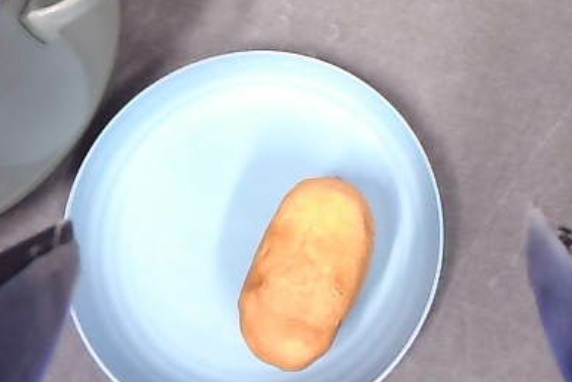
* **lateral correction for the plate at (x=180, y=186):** left
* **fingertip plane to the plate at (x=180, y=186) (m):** 0.23
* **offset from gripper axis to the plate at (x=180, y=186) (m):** 0.07 left, then 0.11 down
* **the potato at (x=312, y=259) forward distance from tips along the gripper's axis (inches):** 6
